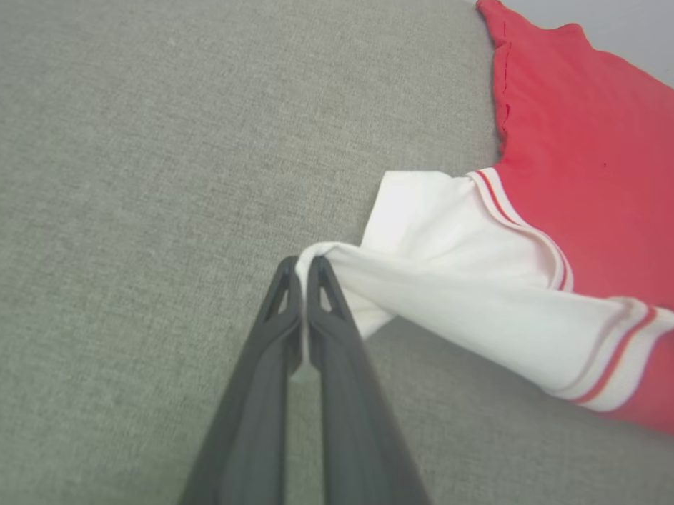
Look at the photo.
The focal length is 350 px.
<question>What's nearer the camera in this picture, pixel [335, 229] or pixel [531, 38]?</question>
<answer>pixel [335, 229]</answer>
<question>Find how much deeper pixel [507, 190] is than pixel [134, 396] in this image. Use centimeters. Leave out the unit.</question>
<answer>7.1</answer>
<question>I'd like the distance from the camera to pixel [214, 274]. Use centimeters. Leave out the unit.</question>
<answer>14.6</answer>
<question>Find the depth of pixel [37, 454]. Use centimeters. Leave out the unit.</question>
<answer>11.0</answer>
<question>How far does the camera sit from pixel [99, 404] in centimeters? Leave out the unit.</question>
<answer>12.0</answer>
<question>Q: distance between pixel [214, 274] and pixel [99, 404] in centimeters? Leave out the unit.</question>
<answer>6.1</answer>
